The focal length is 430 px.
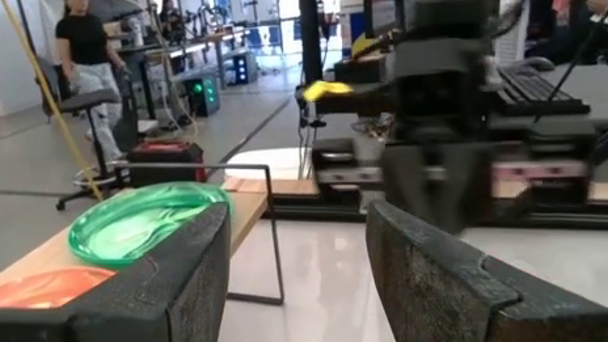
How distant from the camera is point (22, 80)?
194.21 inches

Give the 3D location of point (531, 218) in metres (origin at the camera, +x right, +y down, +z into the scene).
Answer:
(0.327, 0.068, 0.649)

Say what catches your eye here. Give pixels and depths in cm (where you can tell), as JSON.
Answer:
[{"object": "green plate", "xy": [144, 222], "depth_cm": 40.7}, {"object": "red-orange plate", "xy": [45, 288], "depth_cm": 31.2}, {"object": "shelf", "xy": [235, 214]}]

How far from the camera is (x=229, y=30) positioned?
4652 millimetres

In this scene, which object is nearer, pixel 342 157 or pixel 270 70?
pixel 342 157

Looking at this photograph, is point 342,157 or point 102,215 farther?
point 102,215

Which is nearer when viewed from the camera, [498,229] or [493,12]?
[493,12]

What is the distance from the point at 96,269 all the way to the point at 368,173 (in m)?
0.225

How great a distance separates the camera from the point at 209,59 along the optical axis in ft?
15.352

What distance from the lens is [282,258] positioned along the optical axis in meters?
0.616

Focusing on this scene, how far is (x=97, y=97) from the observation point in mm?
2818

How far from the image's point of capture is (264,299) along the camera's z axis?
1.747ft

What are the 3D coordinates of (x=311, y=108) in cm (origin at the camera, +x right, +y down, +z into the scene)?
(1.5, -15.9, 107.4)

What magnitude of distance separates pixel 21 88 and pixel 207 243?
239.63 inches

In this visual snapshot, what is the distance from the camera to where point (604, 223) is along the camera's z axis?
0.628 meters

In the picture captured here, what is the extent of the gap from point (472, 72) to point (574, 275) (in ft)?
1.245

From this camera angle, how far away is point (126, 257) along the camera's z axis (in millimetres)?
345

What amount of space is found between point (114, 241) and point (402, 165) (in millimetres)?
263
